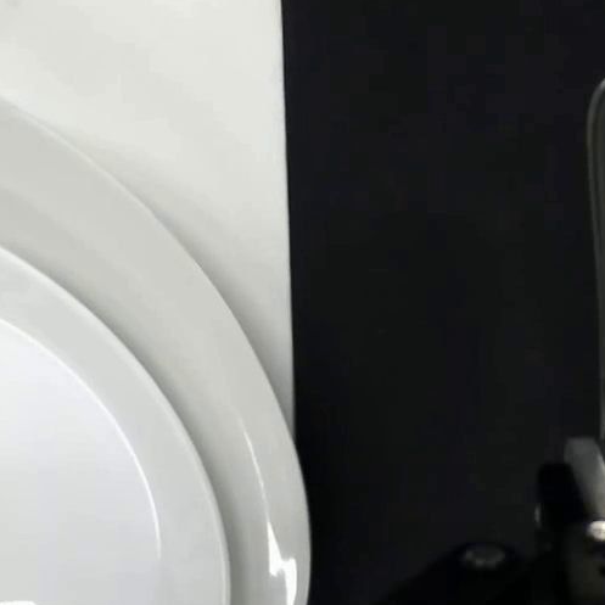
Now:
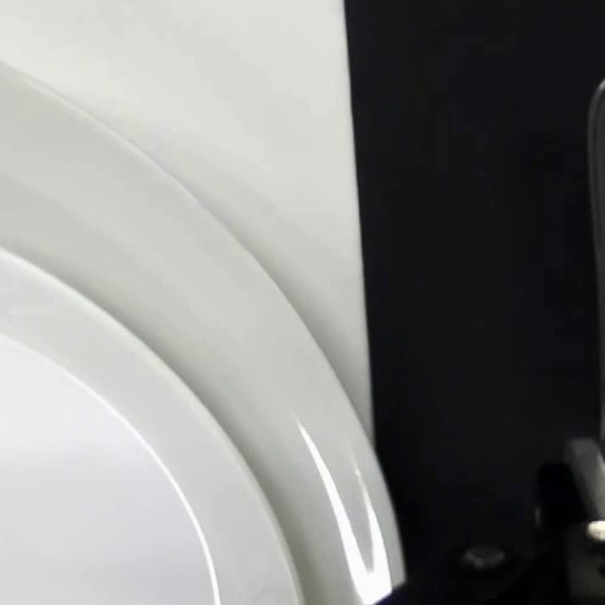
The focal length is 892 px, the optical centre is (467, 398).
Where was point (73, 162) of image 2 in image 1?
[57, 181]
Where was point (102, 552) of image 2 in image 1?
[67, 506]
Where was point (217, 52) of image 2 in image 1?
[184, 94]
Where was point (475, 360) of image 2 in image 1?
[389, 363]
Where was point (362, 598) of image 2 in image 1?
[282, 557]
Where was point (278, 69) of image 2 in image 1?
[233, 112]
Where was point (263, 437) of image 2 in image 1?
[204, 416]
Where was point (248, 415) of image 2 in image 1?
[192, 397]
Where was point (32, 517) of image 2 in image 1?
[9, 473]
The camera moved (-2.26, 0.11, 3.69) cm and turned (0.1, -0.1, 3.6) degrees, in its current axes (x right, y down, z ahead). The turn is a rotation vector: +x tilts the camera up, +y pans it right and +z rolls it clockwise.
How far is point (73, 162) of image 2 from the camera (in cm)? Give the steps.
Match in image 1: (57, 181)
Lens distortion: small
Without the rotation = (57, 181) rotated by (-0.1, 0.1, -3.6) degrees = (46, 209)
Shift in y = 209 - 162 = 47 px
Pixels from centre = 209 - 398 = -189 px
Depth = (focal length × move down - pixels from centre × move ahead) / shift = (892 × 0.11 - (-189) × 3.69) / 47 = (98.12 - (-697.41)) / 47 = 795.53 / 47 = 16.9 cm
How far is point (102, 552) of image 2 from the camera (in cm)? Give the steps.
Match in image 1: (67, 506)
Lens distortion: small
Without the rotation = (67, 506) rotated by (-0.1, 0.1, -3.6) degrees = (76, 532)
Shift in x = 76 - 102 = -26 px
Pixels from centre = 76 - 467 = -391 px
Depth = (focal length × move right - pixels from centre × move ahead) / shift = (892 × (-2.26) - (-391) × 3.69) / (-26) = (-2015.92 - (-1442.79)) / (-26) = -573.13 / (-26) = 22.0 cm
